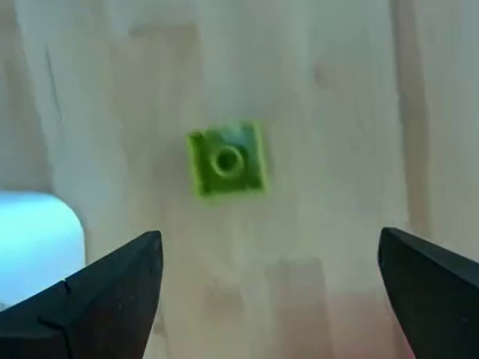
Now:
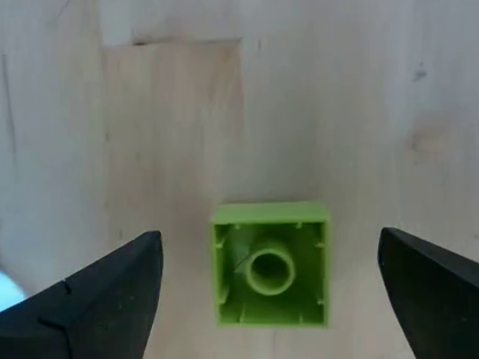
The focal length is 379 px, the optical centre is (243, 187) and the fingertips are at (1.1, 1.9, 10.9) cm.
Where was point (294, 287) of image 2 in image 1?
[243, 171]
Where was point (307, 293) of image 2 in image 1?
[250, 170]
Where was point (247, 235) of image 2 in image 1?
[211, 140]
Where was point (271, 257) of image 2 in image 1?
[227, 152]
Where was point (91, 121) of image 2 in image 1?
[107, 86]
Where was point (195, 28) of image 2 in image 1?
[166, 19]
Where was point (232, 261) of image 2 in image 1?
[204, 158]
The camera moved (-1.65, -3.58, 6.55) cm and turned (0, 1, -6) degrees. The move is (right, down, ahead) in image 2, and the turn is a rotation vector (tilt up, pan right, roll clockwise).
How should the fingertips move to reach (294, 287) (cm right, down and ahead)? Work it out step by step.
Same point in image 1: (243, 171)
Lens distortion: small
Corrected for the turn = (243, 171) rotated by (0, -1, 6) degrees = (238, 171)
Shift in y = 171 - 287 = -116 px
Pixels from centre = 171 - 187 = -16 px
Depth = (focal length · move down - pixels from centre · move ahead) / shift = (379 · (-3.58) - (-16) · 6.55) / (-116) = (-1356.82 - (-104.8)) / (-116) = -1252.02 / (-116) = 10.8 cm
Right of the camera = (x - centre x) · depth / focal length = (294 - 243) · 10.8 / 379 = 1.5 cm
Down from the camera = (y - centre y) · depth / focal length = (287 - 187) · 10.8 / 379 = 2.8 cm
Offset = (right, down, depth) - fingertips = (1.5, 2.8, 10.8) - (1.1, 1.9, 10.9) = (0.4, 0.9, -0.1) cm
Between the fingers? yes
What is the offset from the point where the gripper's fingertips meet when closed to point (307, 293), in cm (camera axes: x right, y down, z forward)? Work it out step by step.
Same point in image 1: (250, 170)
Lens distortion: small
Corrected for the turn = (250, 170) rotated by (0, -1, 6) degrees = (245, 170)
Shift in y = 170 - 293 = -123 px
Pixels from centre = 170 - 187 = -17 px
Depth = (focal length · move down - pixels from centre · move ahead) / shift = (379 · (-3.58) - (-17) · 6.55) / (-123) = (-1356.82 - (-111.35)) / (-123) = -1245.47 / (-123) = 10.1 cm
Right of the camera = (x - centre x) · depth / focal length = (307 - 243) · 10.1 / 379 = 1.7 cm
Down from the camera = (y - centre y) · depth / focal length = (293 - 187) · 10.1 / 379 = 2.8 cm
Offset = (right, down, depth) - fingertips = (1.7, 2.8, 10.1) - (1.1, 1.9, 10.9) = (0.6, 0.9, -0.8) cm
Between the fingers? yes
